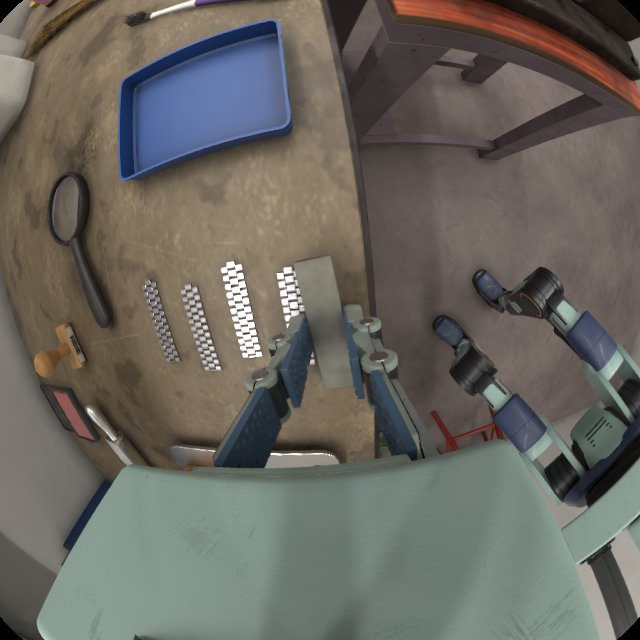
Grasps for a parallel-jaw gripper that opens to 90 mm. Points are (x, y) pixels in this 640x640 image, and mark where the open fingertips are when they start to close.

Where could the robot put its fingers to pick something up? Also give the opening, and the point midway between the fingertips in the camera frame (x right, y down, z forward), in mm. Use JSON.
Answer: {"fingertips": [[68, 253], [88, 244]], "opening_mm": 46, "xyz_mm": [-267, -78, 195]}

